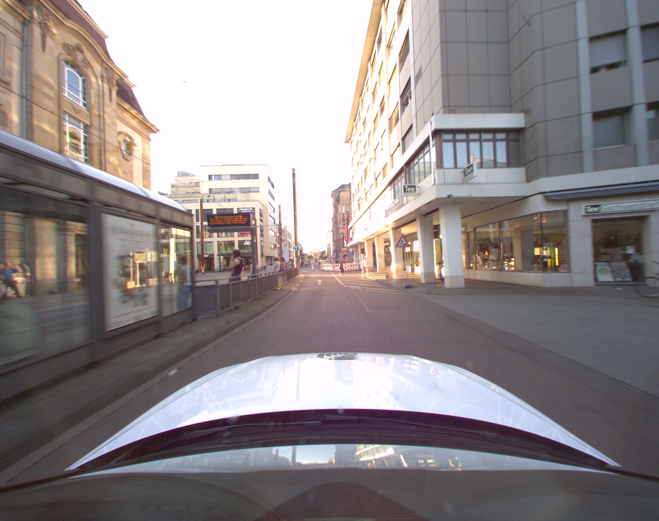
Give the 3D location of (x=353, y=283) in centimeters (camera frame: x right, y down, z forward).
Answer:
(136, 173, 1761)

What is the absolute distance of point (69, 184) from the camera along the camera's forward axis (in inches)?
121

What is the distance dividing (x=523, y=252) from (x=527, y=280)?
4.90 metres

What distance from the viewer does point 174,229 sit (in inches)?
210

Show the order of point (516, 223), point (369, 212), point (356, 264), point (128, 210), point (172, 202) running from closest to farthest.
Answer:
point (128, 210), point (172, 202), point (516, 223), point (369, 212), point (356, 264)

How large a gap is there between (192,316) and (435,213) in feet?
45.2

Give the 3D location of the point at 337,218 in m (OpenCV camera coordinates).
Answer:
(0.90, -13.08, 79.95)

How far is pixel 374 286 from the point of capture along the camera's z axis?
15.4m

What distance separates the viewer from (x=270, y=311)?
799cm

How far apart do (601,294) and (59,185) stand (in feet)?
46.6

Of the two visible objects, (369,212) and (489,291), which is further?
(369,212)

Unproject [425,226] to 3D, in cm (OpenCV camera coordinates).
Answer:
(569, -198, 1527)

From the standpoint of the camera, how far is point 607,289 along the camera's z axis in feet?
31.4

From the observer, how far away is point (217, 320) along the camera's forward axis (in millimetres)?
6059

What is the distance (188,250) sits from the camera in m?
5.85

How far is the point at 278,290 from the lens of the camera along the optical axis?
12385mm

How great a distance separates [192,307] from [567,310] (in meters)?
9.68

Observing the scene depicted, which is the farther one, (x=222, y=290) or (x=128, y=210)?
(x=222, y=290)

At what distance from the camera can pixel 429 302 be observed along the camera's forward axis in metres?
8.98

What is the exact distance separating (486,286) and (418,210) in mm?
5224

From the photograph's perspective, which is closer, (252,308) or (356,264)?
(252,308)

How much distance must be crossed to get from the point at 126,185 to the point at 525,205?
1474cm

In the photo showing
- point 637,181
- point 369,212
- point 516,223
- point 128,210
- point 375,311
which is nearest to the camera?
point 128,210
